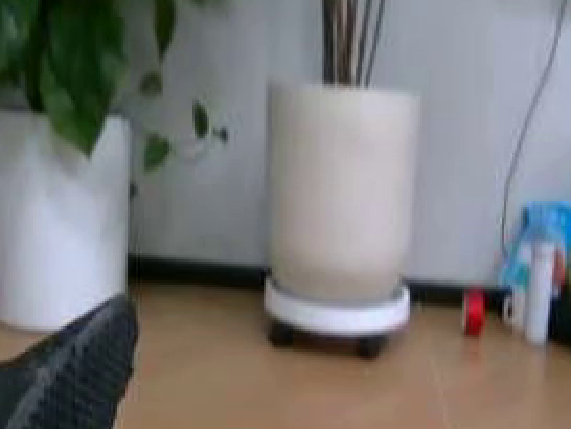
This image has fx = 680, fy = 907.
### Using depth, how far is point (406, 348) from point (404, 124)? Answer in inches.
17.7 in

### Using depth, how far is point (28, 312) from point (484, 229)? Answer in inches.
51.8 in

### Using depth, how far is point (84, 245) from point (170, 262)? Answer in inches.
19.1 in

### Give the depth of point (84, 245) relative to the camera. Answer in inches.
69.6 in

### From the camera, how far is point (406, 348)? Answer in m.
1.765 m

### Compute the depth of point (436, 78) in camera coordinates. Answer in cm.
205.8 cm

